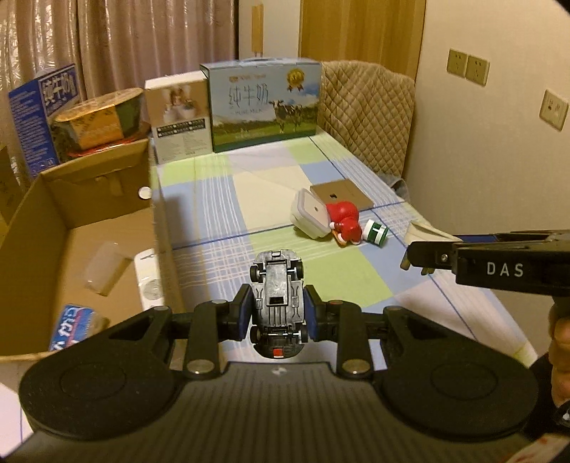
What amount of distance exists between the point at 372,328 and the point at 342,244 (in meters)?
0.295

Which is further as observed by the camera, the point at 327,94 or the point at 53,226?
the point at 327,94

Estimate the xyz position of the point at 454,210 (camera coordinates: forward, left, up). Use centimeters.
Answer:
(83.3, -65.1, 5.5)

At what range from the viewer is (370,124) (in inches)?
31.93

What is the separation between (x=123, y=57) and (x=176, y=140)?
1.073 metres

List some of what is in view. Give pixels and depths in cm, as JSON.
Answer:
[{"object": "checked bedspread", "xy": [271, 185], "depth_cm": 50.0}, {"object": "open cardboard box", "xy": [96, 199], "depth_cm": 37.8}]

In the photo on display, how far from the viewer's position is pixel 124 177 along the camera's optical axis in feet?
1.249

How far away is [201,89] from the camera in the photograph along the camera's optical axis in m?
0.490

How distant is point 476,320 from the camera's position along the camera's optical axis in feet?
0.907

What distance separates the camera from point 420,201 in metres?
0.998

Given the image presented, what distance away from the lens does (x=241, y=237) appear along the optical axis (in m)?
0.397

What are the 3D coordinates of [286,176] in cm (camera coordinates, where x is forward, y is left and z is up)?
(52.8, -1.5, 9.9)

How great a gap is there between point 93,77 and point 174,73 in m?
0.462

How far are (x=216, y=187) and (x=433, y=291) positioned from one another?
0.410m

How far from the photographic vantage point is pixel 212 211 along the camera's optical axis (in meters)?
0.441

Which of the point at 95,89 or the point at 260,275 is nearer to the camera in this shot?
the point at 260,275

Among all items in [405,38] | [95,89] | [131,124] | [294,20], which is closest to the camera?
[131,124]

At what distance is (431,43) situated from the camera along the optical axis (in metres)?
0.682
